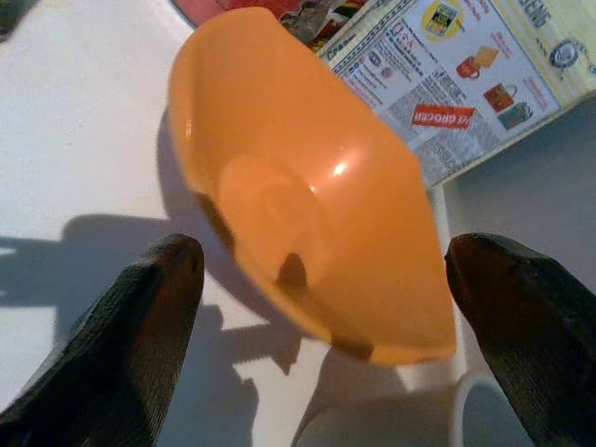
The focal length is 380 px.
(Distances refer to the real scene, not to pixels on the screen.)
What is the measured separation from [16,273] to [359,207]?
18.1cm

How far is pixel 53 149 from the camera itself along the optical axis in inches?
5.67

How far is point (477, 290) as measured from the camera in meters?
0.088

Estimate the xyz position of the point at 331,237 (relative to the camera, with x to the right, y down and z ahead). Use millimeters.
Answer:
(21, 12, 237)

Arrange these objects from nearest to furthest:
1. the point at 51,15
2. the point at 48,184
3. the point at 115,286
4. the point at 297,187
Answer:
1. the point at 115,286
2. the point at 48,184
3. the point at 51,15
4. the point at 297,187

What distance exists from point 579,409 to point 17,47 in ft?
0.679

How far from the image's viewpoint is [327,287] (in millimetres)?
209

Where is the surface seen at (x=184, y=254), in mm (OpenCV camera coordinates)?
(-26, 8, 87)

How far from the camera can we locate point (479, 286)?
0.087 metres

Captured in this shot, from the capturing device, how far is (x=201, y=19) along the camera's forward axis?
243 millimetres

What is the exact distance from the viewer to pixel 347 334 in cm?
14.6

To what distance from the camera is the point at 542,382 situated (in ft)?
0.224

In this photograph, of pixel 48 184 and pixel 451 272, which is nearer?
pixel 451 272

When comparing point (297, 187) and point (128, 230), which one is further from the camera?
point (297, 187)

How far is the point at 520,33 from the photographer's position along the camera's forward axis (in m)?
0.225

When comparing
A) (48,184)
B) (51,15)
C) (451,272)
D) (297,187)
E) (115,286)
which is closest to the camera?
(115,286)

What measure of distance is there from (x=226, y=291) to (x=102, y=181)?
6.9 cm

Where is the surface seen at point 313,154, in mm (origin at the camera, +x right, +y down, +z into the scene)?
(10, -42, 244)

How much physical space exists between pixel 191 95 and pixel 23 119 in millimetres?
63

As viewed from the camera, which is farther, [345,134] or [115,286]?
[345,134]

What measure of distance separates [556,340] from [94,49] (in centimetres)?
20.8

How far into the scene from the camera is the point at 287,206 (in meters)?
0.230

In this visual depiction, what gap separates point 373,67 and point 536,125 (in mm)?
119
